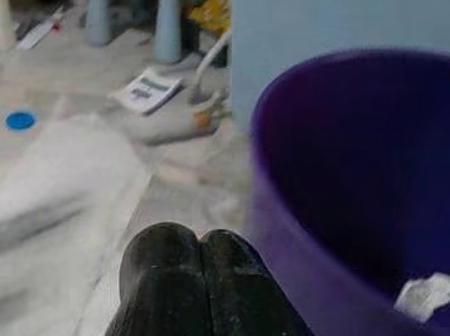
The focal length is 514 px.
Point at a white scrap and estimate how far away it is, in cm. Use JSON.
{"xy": [426, 293], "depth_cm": 39.8}
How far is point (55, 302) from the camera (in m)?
0.931
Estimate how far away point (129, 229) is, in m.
1.062
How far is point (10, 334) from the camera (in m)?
0.884
